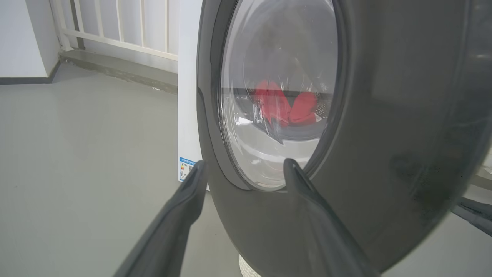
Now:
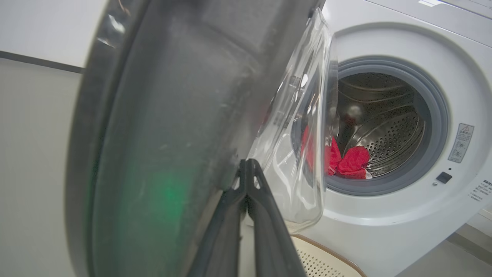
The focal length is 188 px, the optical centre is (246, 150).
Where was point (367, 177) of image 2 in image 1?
[317, 119]
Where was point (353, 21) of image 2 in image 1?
out of view
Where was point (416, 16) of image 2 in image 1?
out of view
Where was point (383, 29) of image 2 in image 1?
out of view
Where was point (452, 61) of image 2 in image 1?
out of view
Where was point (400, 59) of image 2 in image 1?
out of view
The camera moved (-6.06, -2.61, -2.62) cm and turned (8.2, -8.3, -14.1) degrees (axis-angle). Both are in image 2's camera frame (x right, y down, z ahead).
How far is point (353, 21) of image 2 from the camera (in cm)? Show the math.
Match in image 1: out of view, so can't triangulate
Estimated depth ≈ 39.1 cm
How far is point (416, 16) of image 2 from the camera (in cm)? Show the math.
Match in image 1: out of view, so can't triangulate
Estimated depth ≈ 34.6 cm
